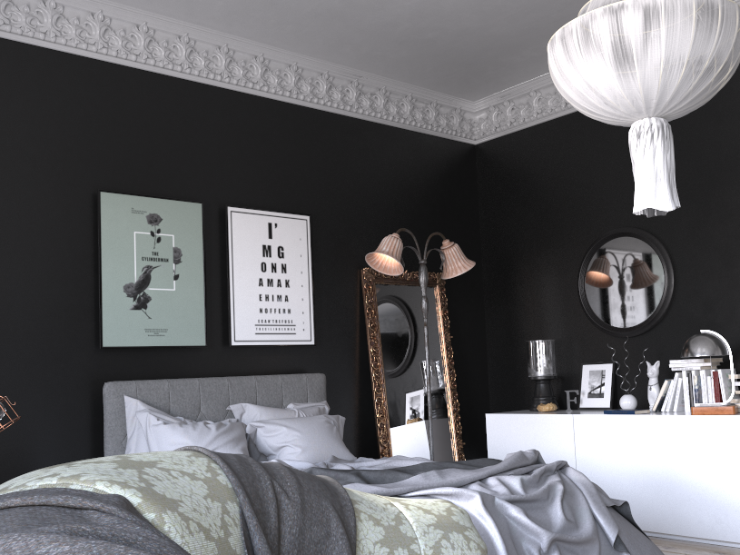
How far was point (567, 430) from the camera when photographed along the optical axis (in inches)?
248

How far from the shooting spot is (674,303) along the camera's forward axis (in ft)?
20.9

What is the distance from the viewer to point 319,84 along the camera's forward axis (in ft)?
22.5

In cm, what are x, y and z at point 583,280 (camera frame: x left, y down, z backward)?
(-187, 2, -699)

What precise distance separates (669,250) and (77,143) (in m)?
4.52

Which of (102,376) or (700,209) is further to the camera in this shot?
(700,209)

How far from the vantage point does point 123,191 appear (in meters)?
5.68

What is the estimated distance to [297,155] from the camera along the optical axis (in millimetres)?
6681

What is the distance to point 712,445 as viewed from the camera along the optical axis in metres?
5.38

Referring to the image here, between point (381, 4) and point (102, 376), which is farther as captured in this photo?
point (381, 4)

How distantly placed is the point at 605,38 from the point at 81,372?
12.8ft

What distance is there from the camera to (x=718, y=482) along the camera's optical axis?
5.33 meters

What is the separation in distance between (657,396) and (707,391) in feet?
1.25

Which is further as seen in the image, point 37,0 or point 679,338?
point 679,338

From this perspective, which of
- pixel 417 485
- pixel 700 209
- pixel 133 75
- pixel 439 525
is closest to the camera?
pixel 439 525

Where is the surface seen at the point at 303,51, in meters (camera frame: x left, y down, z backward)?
(0.54, -1.83, -6.63)

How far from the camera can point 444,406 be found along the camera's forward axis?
7224mm

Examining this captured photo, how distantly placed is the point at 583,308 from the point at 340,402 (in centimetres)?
227

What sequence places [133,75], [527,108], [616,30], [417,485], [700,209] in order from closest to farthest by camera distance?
[616,30]
[417,485]
[133,75]
[700,209]
[527,108]

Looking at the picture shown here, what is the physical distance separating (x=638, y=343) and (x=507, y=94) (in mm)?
2705

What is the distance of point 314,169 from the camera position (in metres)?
6.78

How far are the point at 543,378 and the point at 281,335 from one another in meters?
2.35

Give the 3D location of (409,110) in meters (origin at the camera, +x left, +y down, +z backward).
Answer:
(-0.36, -1.54, -7.48)
